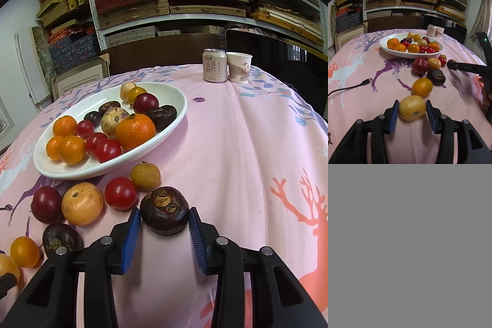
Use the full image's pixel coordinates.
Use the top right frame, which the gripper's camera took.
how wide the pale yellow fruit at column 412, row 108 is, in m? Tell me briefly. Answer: Roughly 0.041 m.
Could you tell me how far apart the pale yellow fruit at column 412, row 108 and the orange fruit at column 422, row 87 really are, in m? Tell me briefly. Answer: Approximately 0.051 m.
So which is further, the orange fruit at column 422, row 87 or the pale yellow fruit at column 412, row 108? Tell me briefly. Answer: the orange fruit
